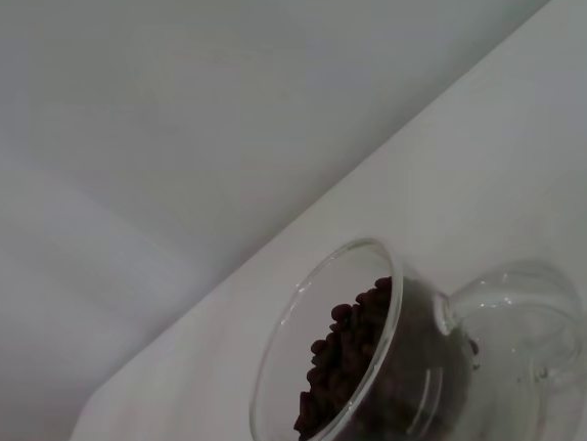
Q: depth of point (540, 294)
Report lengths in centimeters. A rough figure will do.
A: Maybe 23 cm.
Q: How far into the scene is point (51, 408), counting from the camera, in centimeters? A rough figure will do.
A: About 86 cm from the camera.
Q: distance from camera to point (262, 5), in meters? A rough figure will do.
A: Roughly 0.43 m from the viewpoint.
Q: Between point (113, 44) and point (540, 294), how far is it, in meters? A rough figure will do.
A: It's about 0.36 m.
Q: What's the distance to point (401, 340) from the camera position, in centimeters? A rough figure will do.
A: 18 cm from the camera.
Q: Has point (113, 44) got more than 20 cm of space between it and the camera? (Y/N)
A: Y
